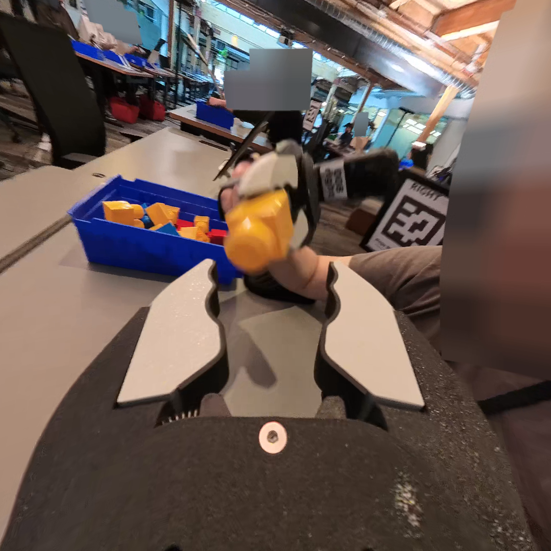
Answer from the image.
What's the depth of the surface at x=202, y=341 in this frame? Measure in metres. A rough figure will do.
0.08

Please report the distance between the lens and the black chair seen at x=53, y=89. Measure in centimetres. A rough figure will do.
96

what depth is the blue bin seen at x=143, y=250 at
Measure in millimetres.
417

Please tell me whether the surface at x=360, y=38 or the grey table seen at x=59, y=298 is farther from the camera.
surface at x=360, y=38

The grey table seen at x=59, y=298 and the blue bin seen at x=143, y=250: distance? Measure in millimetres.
137

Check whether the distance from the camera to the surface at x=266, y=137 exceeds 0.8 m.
Yes

